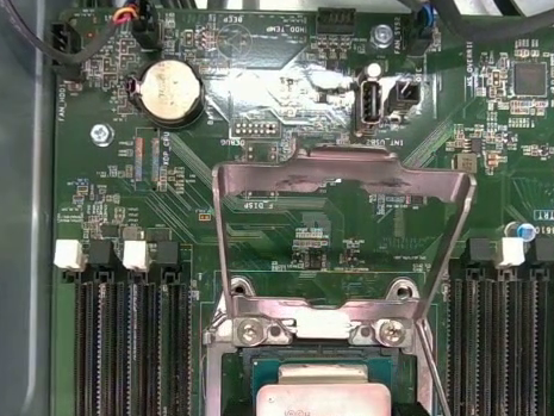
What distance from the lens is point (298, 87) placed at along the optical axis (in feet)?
0.539

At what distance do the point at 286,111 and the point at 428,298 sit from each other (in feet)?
0.262

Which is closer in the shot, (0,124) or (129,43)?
(0,124)

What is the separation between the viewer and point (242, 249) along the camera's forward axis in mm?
160

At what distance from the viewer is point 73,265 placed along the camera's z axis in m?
0.143

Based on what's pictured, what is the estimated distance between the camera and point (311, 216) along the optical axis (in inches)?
6.32

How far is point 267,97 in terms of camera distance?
0.539 feet

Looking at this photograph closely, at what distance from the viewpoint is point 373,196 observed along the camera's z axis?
16.0cm

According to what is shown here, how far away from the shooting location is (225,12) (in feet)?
0.548

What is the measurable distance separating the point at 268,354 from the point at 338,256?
4.0cm

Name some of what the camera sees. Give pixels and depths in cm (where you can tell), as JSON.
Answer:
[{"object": "metal load plate", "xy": [340, 174]}, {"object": "coin battery", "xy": [168, 91], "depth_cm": 15.9}, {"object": "green motherboard", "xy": [310, 240], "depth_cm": 16.0}, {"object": "open socket", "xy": [232, 367], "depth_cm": 15.5}]

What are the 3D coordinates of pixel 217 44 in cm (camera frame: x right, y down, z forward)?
(-2.0, -5.6, 16.6)

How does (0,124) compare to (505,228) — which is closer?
(0,124)

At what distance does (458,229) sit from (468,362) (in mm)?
45

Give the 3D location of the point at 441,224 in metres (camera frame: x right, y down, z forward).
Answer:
(0.057, 0.006, 0.160)

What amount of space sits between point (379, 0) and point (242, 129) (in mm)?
72

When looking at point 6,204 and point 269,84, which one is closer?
point 6,204

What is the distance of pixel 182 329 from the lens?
0.156 metres
